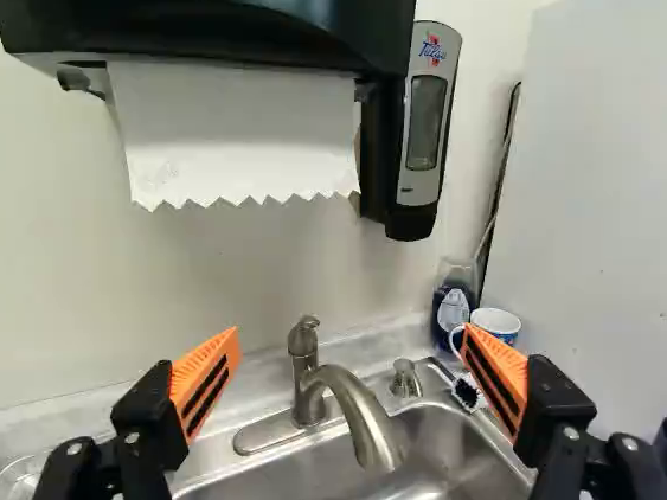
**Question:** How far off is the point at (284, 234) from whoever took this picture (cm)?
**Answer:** Looks like 49.9 centimeters.

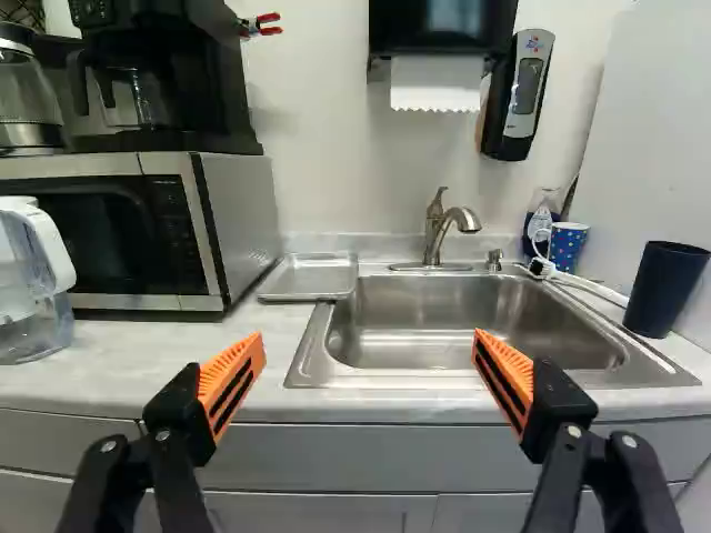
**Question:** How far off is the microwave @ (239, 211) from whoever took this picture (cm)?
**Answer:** Looks like 58.7 centimeters.

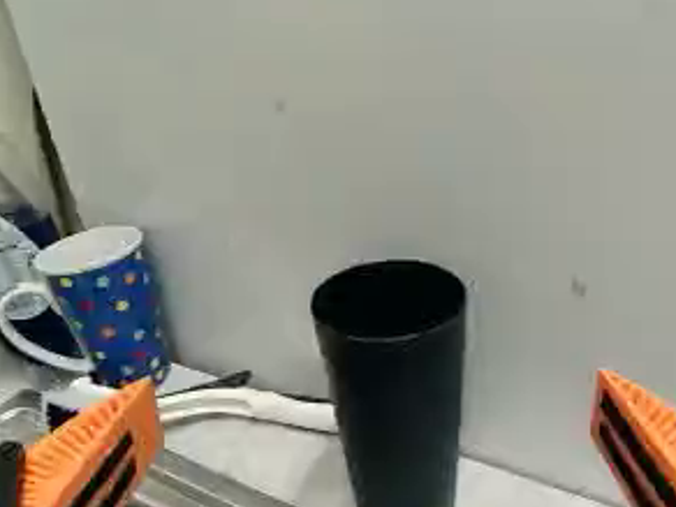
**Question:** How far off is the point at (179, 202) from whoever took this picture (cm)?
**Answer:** Looks like 47.9 centimeters.

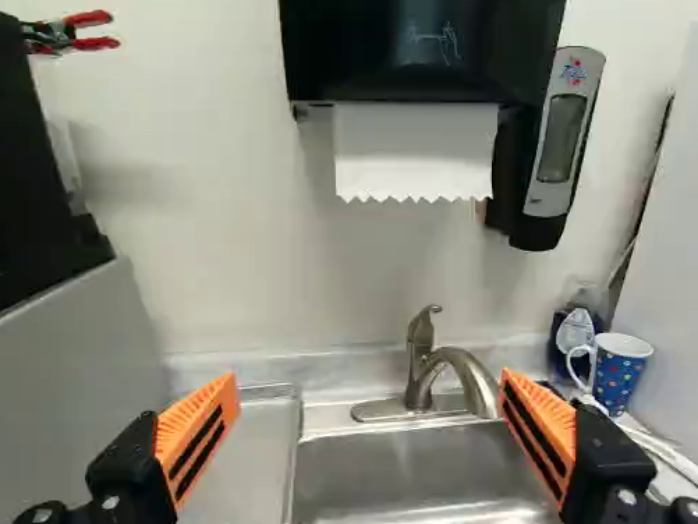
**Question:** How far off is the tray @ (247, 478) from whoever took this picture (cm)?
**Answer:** Looks like 51.5 centimeters.

